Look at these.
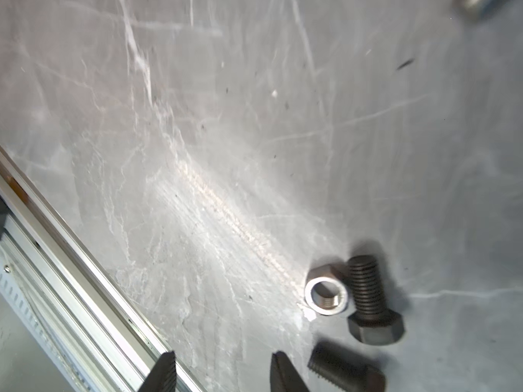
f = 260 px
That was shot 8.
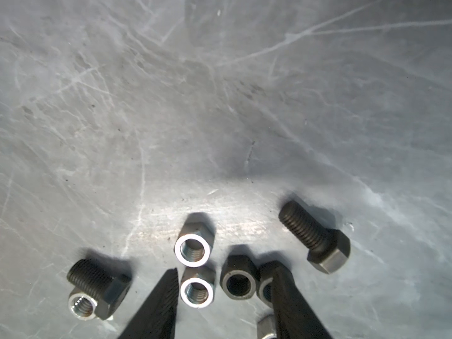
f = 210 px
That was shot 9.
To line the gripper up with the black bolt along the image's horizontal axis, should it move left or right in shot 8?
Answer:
Right.
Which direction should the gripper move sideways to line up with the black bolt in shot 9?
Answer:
Left.
